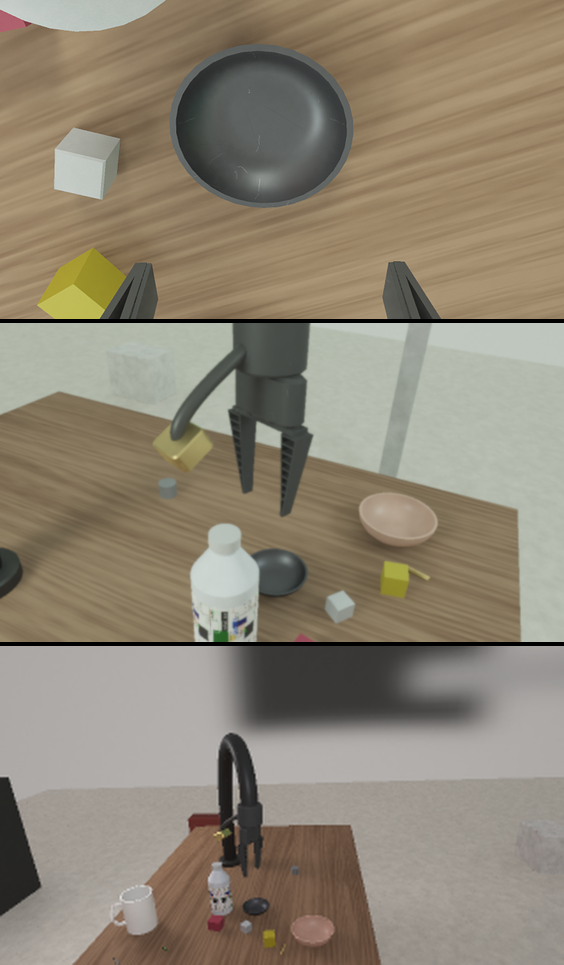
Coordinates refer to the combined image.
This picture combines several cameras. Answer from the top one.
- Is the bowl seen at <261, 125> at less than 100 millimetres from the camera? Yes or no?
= No.
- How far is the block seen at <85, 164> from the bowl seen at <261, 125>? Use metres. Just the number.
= 0.087
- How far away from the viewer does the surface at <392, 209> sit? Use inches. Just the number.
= 10.7
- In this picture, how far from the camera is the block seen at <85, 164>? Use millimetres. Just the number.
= 235
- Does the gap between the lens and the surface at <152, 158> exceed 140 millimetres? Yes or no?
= Yes.
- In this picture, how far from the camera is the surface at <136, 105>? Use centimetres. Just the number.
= 24.5
